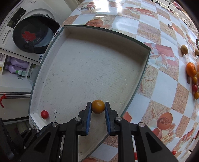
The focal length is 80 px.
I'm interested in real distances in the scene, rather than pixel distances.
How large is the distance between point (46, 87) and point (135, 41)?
0.231 meters

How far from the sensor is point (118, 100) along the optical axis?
0.132 metres

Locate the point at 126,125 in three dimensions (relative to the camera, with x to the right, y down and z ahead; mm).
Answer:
(30, 41, 67)

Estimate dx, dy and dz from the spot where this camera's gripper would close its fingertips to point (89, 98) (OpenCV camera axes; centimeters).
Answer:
(-1.6, -1.1, 1.4)

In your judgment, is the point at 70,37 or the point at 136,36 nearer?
the point at 136,36

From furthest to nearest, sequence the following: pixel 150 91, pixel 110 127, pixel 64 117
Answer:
pixel 64 117, pixel 150 91, pixel 110 127

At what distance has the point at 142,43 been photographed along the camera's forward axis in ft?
0.321

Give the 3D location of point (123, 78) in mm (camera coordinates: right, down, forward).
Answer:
(46, -12, 133)

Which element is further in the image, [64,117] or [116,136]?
[64,117]

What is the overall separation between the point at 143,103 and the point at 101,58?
0.393ft

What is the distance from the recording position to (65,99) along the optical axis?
0.510 feet

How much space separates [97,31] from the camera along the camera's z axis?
12.9cm

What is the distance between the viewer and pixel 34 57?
1.942ft

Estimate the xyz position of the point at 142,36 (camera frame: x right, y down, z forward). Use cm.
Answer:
(10.5, -11.3, 12.9)

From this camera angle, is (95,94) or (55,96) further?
(55,96)

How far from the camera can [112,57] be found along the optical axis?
0.140 m

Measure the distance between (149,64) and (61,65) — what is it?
19.8 cm

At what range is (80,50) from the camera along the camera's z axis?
158mm

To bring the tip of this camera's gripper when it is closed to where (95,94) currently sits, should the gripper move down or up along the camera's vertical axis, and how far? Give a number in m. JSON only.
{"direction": "up", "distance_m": 0.019}

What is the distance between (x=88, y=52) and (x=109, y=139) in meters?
0.189

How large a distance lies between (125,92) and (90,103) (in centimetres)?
6.3

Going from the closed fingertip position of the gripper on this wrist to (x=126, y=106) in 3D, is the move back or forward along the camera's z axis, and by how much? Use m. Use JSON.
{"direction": "back", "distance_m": 0.028}

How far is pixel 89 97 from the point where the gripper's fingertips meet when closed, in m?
0.025

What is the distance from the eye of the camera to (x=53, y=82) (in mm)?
169

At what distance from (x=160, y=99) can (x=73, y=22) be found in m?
0.320

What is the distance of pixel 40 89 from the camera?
0.592ft

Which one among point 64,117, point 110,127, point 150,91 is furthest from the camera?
point 64,117
